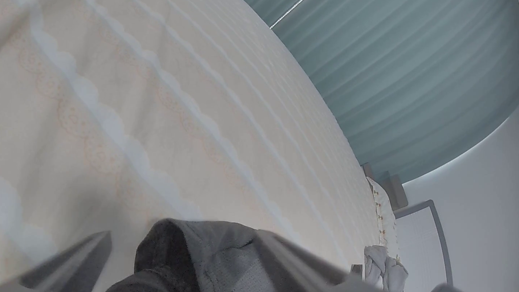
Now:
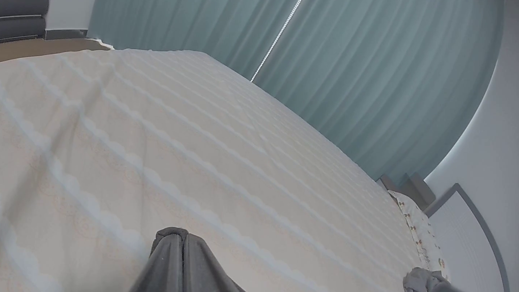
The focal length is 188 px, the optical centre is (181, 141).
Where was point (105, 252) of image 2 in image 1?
[125, 55]
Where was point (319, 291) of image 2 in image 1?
[300, 189]
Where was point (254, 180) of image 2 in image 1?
[257, 79]
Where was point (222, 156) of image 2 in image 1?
[234, 51]
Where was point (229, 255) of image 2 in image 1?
[230, 109]
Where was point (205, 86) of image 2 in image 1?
[227, 6]
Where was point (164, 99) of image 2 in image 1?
out of view
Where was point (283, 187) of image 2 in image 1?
[281, 100]
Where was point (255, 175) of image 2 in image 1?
[259, 78]
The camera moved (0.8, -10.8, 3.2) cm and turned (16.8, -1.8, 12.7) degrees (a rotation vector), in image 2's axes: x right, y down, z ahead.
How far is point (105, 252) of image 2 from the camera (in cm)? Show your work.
In image 1: (125, 55)
Lens distortion: too large to triangulate
Estimated depth: about 13.5 cm
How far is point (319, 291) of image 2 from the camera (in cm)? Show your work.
In image 1: (300, 189)
Lens distortion: too large to triangulate
Estimated depth: about 17.2 cm
